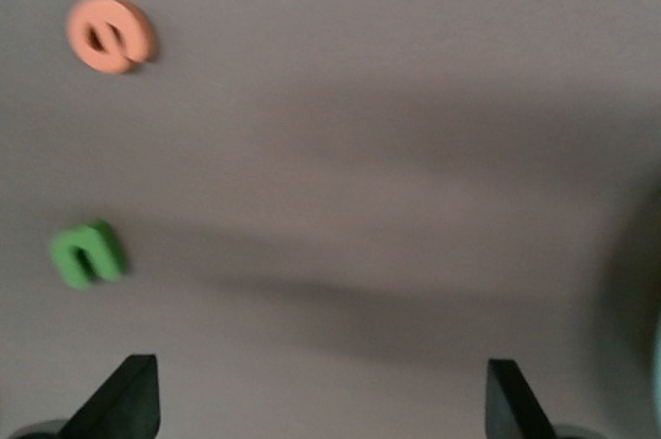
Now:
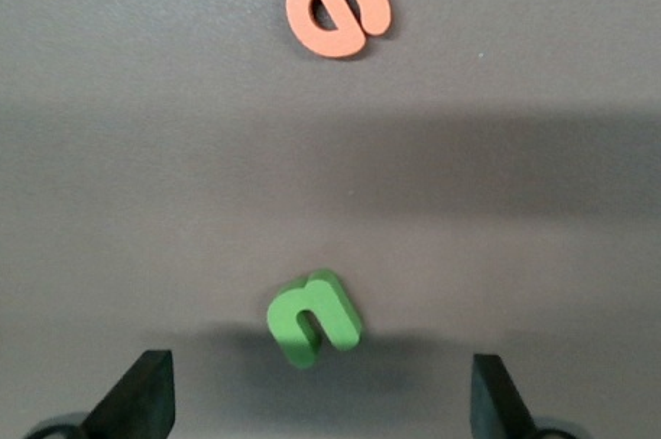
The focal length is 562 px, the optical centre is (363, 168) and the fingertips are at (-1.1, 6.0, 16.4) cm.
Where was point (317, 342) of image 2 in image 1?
[88, 271]
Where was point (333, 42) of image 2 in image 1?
[104, 61]
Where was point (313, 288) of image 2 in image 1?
[86, 233]
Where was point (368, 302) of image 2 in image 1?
[131, 248]
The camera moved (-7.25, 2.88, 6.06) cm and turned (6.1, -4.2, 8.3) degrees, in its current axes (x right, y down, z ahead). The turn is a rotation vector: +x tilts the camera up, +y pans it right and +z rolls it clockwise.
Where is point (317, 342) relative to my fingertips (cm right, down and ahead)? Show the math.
Match in image 1: (88, 271)
Lens distortion: small
With the camera's turn undone = (88, 271) rotated by (-6.1, 4.2, -8.3) degrees = (152, 366)
Parallax in x = 152 − 317 = -165 px
Pixels from centre = 152 − 363 = -211 px
Depth = (focal length × move right − pixels from centre × move ahead) ÷ parallax = (562 × (-7.25) − (-211) × 6.06) ÷ (-165) = (-4074.5 − (-1278.66)) ÷ (-165) = -2795.84 ÷ (-165) = 16.9 cm
Right of the camera = (x − centre x) × depth ÷ focal length = (317 − 363) × 16.9 ÷ 562 = -1.4 cm
Down from the camera = (y − centre y) × depth ÷ focal length = (342 − 168) × 16.9 ÷ 562 = 5.2 cm
Offset = (right, down, depth) − fingertips = (-1.4, 5.2, 16.9) − (-1.1, 6.0, 16.4) = (-0.3, -0.8, 0.5) cm
Would closing now pinch that exact spot? maybe
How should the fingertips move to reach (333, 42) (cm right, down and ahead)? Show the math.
Match in image 1: (104, 61)
Lens distortion: small
With the camera's turn undone = (104, 61) rotated by (-6.1, 4.2, -8.3) degrees = (147, 158)
Parallax in x = 147 − 333 = -186 px
Pixels from centre = 147 − 363 = -216 px
Depth = (focal length × move right − pixels from centre × move ahead) ÷ parallax = (562 × (-7.25) − (-216) × 6.06) ÷ (-186) = (-4074.5 − (-1308.96)) ÷ (-186) = -2765.54 ÷ (-186) = 14.9 cm
Right of the camera = (x − centre x) × depth ÷ focal length = (333 − 363) × 14.9 ÷ 562 = -0.8 cm
Down from the camera = (y − centre y) × depth ÷ focal length = (42 − 168) × 14.9 ÷ 562 = -3.3 cm
Offset = (right, down, depth) − fingertips = (-0.8, -3.3, 14.9) − (-1.1, 6.0, 16.4) = (0.3, -9.3, -1.5) cm
Would closing now pinch that exact spot? no
